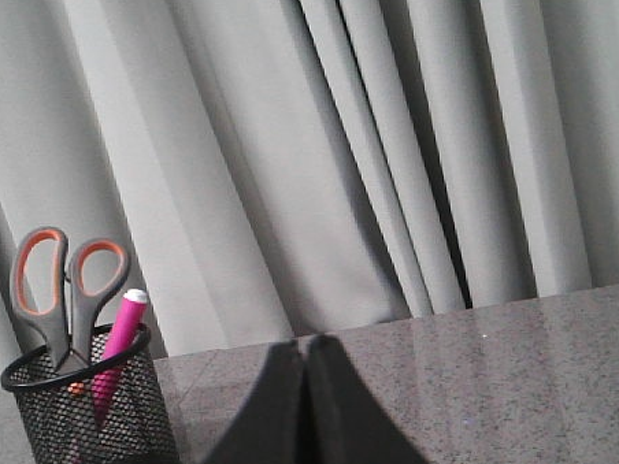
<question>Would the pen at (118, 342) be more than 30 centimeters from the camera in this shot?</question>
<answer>Yes</answer>
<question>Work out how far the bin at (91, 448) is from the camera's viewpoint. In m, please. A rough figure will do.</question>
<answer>0.39 meters</answer>
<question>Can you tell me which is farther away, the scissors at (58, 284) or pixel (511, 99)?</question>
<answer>Pixel (511, 99)</answer>
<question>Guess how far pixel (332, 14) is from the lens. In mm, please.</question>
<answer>578 millimeters</answer>
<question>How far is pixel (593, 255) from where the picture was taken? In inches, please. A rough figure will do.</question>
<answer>24 inches</answer>
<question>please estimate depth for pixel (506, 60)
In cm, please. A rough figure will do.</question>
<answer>56 centimeters</answer>
